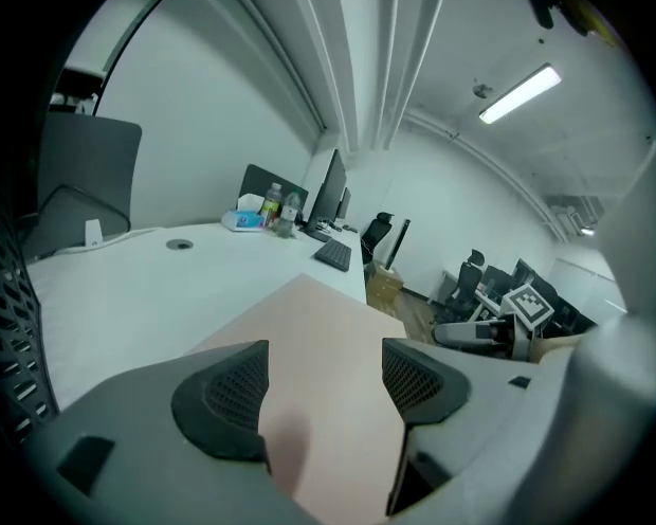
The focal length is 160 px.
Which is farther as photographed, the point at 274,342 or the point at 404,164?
the point at 404,164

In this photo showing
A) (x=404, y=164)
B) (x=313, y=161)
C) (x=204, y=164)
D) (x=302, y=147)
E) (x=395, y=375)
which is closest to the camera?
(x=395, y=375)

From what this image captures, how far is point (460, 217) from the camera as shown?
2245mm

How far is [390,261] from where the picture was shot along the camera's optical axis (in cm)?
236.9

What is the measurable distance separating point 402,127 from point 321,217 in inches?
109.31

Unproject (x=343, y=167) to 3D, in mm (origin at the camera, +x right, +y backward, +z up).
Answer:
(86, -819, 535)

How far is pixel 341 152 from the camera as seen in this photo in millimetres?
1857

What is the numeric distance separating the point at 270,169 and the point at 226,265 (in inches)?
39.95

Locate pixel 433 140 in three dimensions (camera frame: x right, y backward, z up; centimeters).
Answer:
(178.9, -201.7, 208.6)

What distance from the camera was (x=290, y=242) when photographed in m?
0.632

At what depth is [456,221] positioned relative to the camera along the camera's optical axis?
7.480ft

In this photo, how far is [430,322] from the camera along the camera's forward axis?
200.7cm

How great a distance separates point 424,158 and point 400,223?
4.002 feet

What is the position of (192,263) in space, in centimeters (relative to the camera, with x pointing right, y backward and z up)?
(-28.0, -27.1, -0.1)

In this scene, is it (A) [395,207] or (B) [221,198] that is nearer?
(B) [221,198]

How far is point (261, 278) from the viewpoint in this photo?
33.2cm

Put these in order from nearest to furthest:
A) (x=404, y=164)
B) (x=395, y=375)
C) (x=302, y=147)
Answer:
(x=395, y=375), (x=302, y=147), (x=404, y=164)

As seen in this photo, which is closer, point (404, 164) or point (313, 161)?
point (313, 161)

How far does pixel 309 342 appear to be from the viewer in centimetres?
18.4

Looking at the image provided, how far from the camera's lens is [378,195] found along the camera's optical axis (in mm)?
2447

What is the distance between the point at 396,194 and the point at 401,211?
0.962 ft

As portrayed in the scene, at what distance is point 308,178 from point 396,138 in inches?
72.51

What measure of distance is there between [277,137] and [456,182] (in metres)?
2.854
